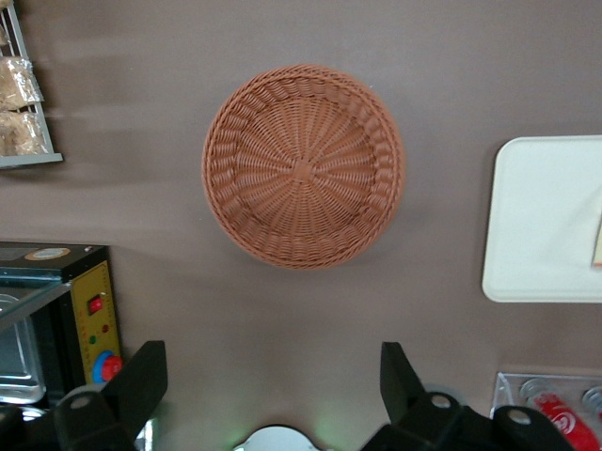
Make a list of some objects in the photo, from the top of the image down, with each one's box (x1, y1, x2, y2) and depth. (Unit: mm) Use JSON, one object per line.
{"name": "brown wicker basket", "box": [203, 65, 404, 269], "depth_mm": 565}
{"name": "plastic-wrapped bread", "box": [0, 112, 48, 156], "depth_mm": 551}
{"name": "white tray", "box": [483, 135, 602, 303], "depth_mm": 566}
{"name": "black and yellow oven", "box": [0, 242, 122, 408], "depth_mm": 534}
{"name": "clear plastic container", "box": [490, 372, 602, 443], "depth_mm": 634}
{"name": "red soda bottle", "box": [519, 379, 600, 451], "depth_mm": 613}

